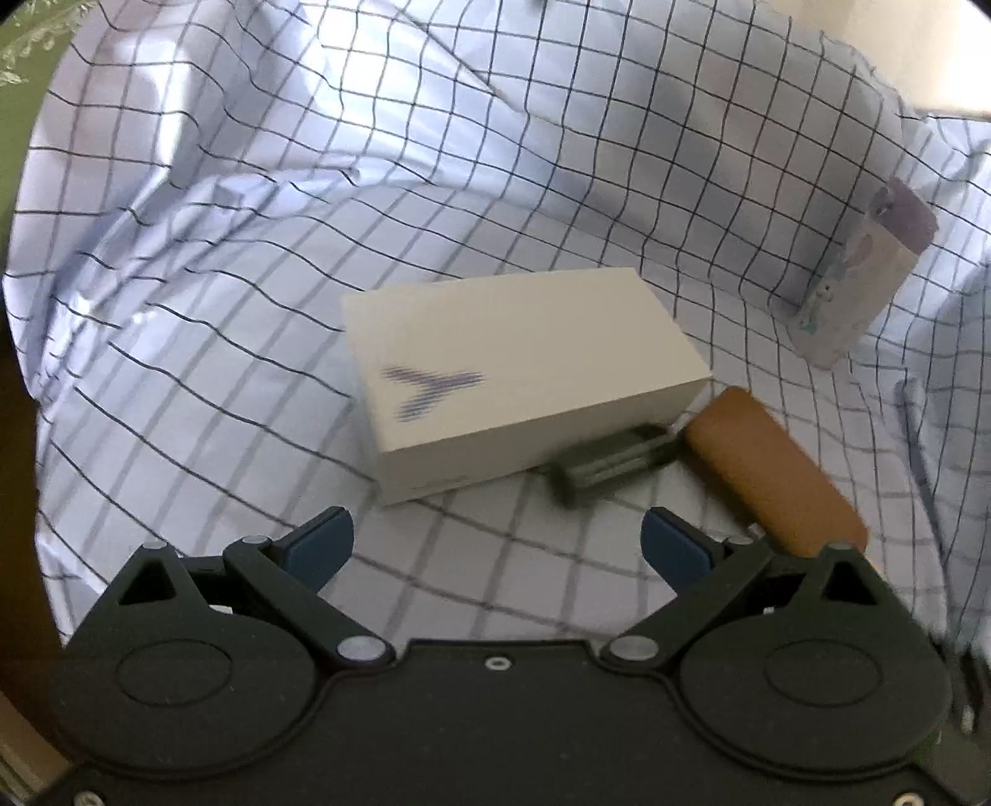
Q1. Of the white box and the brown case, which one is farther from the camera?
[A] the white box
[B] the brown case
A1. B

Q2. Please work out how wide the white box is.
[A] 9.9 centimetres
[B] 91.8 centimetres
[C] 20.7 centimetres
[D] 43.6 centimetres
A2. A

